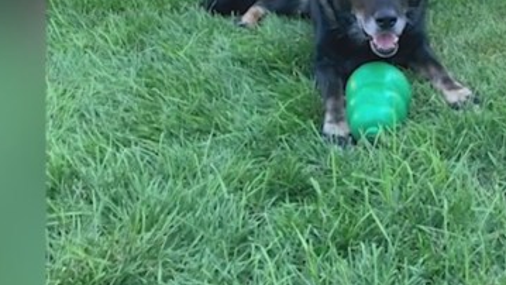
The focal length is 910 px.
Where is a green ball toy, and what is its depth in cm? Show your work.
Pixel: (377, 99)
Edge pixels: (361, 137), (389, 64)
Span in pixels = √((389 - 361)² + (137 - 64)²) = 78 px
True span ≈ 14.9 cm
Distance = focal length × true span / span in pixels = 910 × 14.9 / 78 = 173.8 cm
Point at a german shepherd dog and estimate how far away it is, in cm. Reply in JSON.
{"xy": [354, 2], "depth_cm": 199.2}
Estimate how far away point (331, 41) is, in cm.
202.3
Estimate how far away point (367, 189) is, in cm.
144.9
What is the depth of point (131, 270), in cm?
125.1
